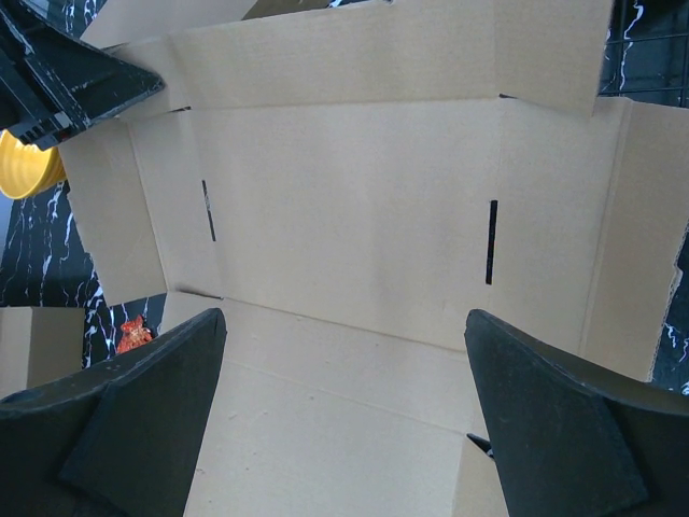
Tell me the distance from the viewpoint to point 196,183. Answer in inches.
I'd say 14.9in.
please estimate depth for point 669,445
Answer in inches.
Maybe 2.2in.
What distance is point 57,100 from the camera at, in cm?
Point 57,100 sits about 27.1cm away.
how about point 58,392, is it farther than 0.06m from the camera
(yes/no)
Yes
